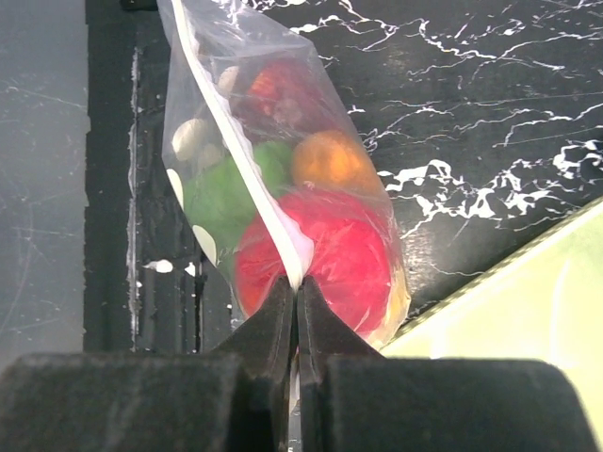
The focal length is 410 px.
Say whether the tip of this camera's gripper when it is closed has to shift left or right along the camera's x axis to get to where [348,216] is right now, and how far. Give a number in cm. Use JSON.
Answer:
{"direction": "right", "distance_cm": 2.7}

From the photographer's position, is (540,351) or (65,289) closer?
(540,351)

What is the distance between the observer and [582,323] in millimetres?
350

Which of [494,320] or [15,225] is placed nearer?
[494,320]

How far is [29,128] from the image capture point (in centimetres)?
44.3

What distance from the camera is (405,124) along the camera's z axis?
39.3 cm

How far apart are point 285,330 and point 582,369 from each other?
366mm

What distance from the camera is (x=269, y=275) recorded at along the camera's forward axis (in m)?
0.16

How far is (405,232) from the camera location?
14.99 inches

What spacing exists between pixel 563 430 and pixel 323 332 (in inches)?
2.47

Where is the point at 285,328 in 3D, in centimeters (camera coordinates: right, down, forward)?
(-0.4, 2.4, 9.5)

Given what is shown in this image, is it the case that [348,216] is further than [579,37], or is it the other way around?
[579,37]

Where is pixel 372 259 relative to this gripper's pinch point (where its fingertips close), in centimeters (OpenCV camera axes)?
(3.6, -0.6, 1.0)

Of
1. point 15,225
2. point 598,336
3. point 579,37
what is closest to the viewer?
point 598,336

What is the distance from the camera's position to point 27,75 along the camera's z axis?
0.45 metres

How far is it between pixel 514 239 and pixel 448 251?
0.198 ft

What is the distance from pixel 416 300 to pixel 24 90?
47.4cm

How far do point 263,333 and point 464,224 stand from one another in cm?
32.7

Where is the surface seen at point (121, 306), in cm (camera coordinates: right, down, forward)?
(-18.1, 8.1, 40.6)

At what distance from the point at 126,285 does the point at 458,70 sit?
389 millimetres

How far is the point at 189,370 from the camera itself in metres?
0.03

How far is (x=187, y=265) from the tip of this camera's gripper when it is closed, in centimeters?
27.9

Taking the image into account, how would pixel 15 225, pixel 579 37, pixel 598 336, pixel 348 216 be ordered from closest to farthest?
pixel 348 216 < pixel 598 336 < pixel 579 37 < pixel 15 225

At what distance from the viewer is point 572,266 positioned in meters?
0.36

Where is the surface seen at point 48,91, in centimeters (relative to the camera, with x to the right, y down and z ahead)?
(-27.8, -14.7, 44.5)

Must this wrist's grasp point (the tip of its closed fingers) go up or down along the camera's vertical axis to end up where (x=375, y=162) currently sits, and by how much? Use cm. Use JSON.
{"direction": "up", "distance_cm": 8.0}

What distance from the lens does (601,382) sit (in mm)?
343
